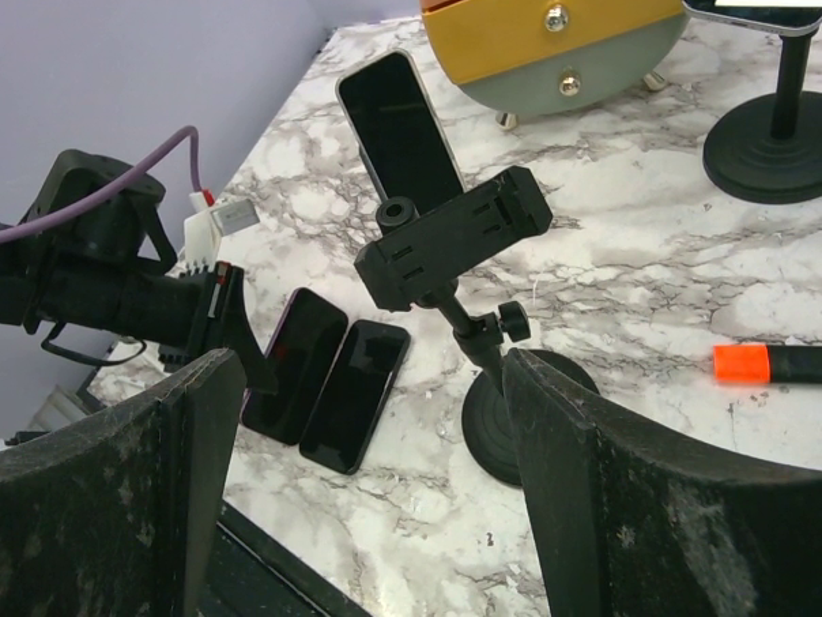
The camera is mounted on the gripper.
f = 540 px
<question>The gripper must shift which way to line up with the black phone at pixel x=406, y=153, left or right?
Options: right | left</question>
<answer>right</answer>
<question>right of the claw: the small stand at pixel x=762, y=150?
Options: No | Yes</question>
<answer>Yes</answer>
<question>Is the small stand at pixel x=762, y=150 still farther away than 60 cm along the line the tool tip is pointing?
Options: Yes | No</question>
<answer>No</answer>
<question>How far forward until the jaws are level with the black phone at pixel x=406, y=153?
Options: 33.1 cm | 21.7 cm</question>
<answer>33.1 cm</answer>
